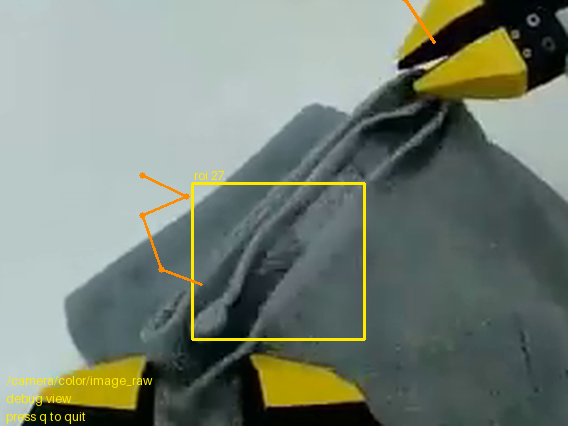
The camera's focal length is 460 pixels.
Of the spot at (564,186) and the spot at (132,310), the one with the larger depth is the spot at (564,186).
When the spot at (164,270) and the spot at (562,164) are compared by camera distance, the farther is the spot at (562,164).
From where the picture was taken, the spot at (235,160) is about 24.5 cm away.
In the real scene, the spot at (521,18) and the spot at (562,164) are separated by 16.7 cm, point to point.
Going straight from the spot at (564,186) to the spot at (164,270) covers 27.3 cm.
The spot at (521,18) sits 17.3 cm from the camera.
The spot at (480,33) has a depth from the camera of 17.9 cm.
